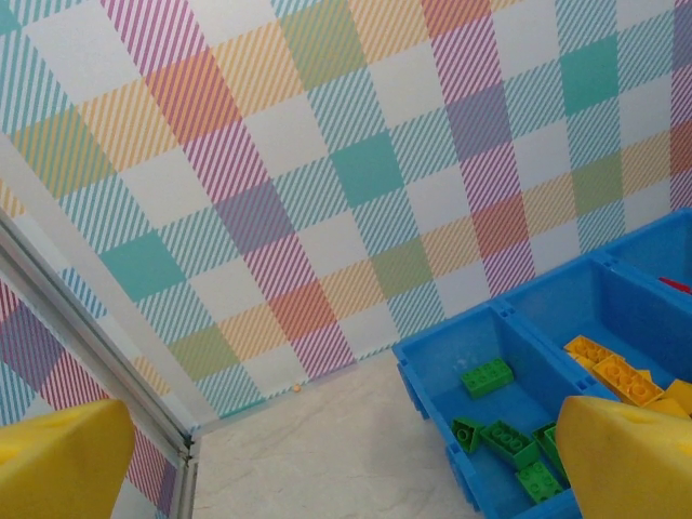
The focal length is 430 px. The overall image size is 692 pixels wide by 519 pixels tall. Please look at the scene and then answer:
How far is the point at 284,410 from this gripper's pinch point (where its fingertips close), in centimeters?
64.0

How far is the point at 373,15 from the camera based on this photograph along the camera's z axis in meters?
0.517

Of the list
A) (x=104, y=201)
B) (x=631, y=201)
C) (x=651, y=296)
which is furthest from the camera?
(x=631, y=201)

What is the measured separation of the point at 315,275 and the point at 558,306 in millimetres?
348

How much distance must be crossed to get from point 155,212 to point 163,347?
222mm

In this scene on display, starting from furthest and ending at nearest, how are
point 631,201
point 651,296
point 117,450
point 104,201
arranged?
point 631,201
point 104,201
point 651,296
point 117,450

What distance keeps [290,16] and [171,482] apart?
28.02 inches

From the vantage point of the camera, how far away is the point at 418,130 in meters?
0.591

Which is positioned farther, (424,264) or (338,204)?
(424,264)

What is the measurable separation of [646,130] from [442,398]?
0.528m

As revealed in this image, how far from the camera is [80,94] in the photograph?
0.493 metres

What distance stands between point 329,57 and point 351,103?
0.062m

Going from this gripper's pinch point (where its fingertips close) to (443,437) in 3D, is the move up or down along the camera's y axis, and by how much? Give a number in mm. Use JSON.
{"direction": "down", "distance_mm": 143}

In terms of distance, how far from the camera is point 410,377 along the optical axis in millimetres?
508

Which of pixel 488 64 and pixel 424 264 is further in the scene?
pixel 424 264

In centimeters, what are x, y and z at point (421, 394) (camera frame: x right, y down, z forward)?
(9.3, 15.3, 48.6)

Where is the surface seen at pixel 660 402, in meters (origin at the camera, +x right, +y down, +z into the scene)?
(0.345, 0.153, 0.453)

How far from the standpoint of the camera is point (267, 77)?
0.524 m

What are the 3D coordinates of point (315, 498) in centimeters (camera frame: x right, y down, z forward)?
(-3.2, 30.6, 54.3)

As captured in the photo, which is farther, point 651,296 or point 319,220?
point 319,220

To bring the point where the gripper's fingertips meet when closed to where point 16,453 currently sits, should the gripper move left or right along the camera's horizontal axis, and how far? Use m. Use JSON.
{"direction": "left", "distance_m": 0.052}

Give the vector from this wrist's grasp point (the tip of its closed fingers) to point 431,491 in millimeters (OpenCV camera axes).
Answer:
(108, 238, 406)

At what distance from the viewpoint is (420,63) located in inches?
21.77

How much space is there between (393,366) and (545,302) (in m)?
0.254

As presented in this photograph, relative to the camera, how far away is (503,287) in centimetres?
73.9

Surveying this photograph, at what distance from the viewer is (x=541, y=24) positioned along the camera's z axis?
0.561 meters

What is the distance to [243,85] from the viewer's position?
0.523 metres
